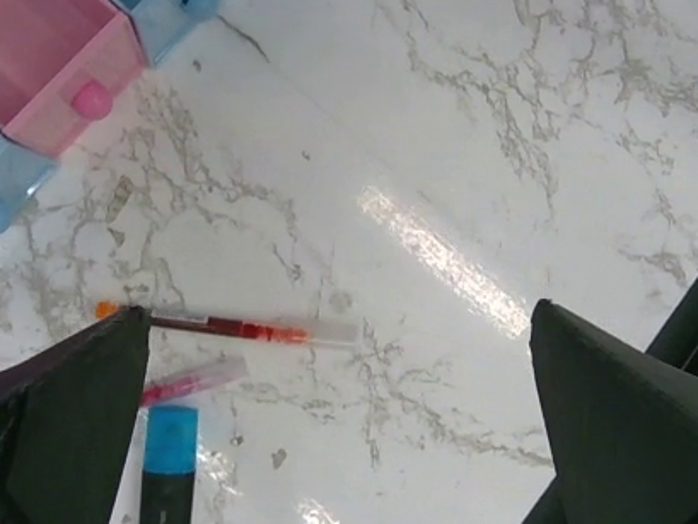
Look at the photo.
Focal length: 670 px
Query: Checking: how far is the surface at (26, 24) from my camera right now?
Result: Approximately 35.1 cm
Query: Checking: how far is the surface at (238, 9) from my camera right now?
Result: Approximately 37.6 cm
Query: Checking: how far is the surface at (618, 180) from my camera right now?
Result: Approximately 41.7 cm
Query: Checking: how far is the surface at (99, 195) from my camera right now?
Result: Approximately 36.1 cm
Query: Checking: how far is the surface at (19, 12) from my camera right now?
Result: Approximately 35.0 cm
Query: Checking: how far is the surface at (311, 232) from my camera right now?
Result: Approximately 38.2 cm
